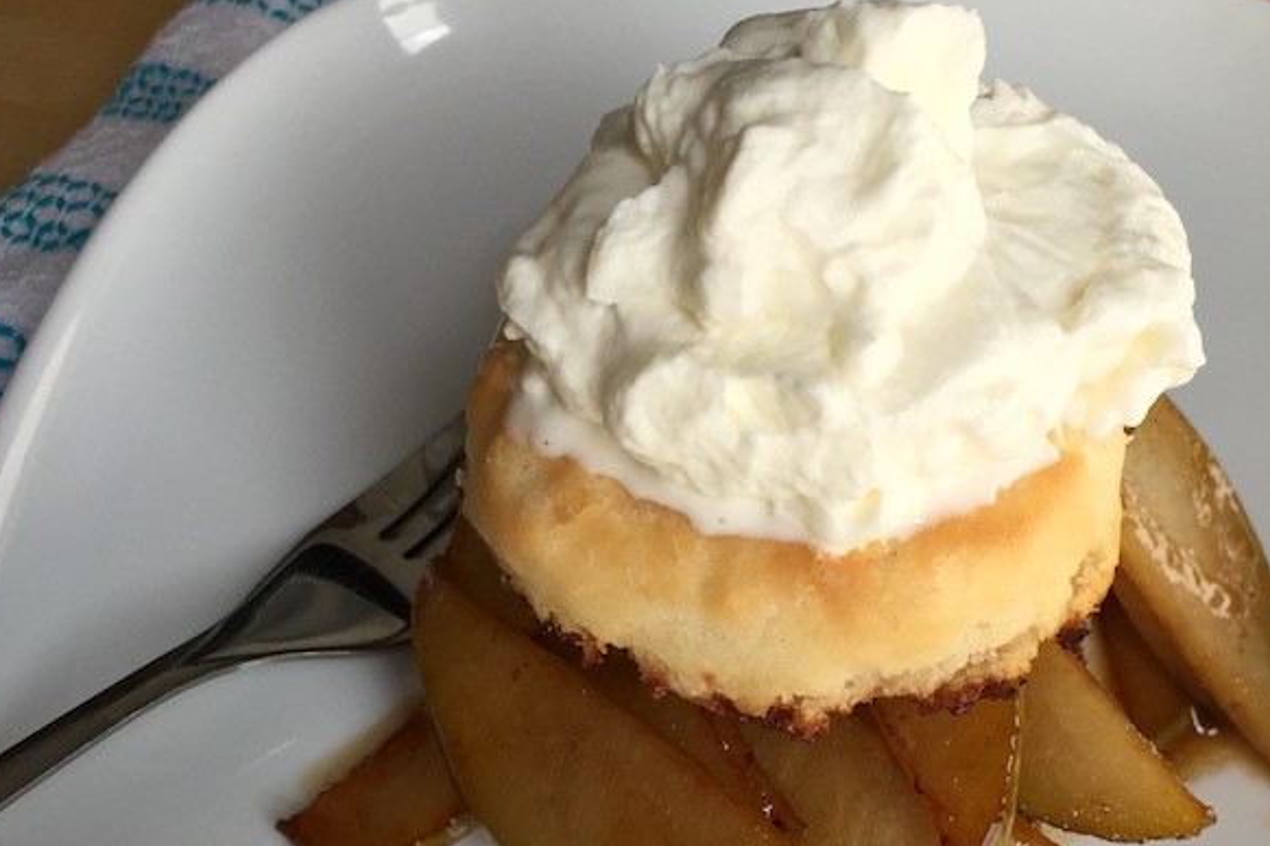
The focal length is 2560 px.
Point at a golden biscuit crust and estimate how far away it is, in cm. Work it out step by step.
Pixel: (793, 591)
Edges: (485, 539), (1094, 605)
Span in pixels = √((1094 − 485)² + (605 − 539)²) = 613 px
Real span ≈ 6.8 cm
Depth = focal length × real span / span in pixels = 2560 × 6.8 / 613 = 28.4 cm
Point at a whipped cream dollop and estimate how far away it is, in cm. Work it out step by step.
Pixel: (845, 282)
Edges: (505, 315), (1185, 249)
Span in pixels = √((1185 − 505)² + (315 − 249)²) = 683 px
Real span ≈ 7.2 cm
Depth = focal length × real span / span in pixels = 2560 × 7.2 / 683 = 27.0 cm
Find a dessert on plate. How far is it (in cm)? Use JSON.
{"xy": [841, 559], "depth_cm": 27.8}
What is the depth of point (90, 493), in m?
0.336
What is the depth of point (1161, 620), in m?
0.317
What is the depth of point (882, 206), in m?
0.262
